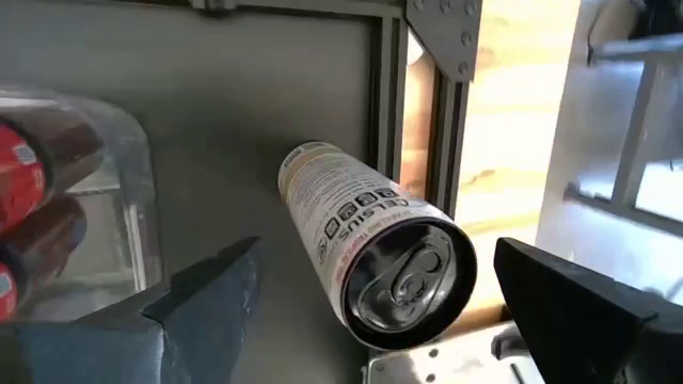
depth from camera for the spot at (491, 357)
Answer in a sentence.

The range from the camera to the spot at (491, 357) is 37.1 cm.

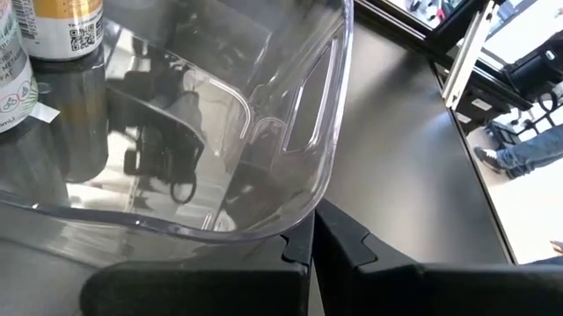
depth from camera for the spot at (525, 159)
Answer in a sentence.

The range from the camera to the spot at (525, 159) is 272.5 cm.

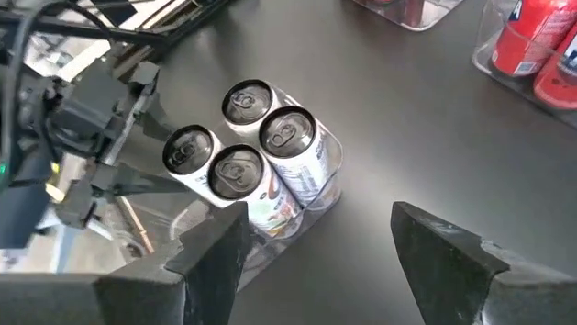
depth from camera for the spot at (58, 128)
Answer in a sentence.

The range from the camera to the spot at (58, 128) is 27.5 cm.

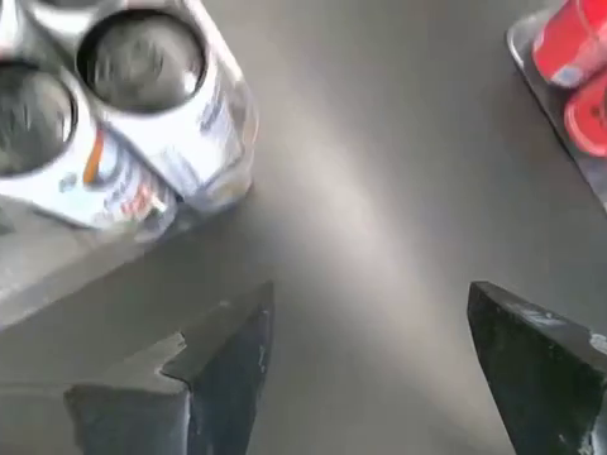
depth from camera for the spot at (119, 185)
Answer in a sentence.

The range from the camera to the spot at (119, 185) is 22.5 cm.

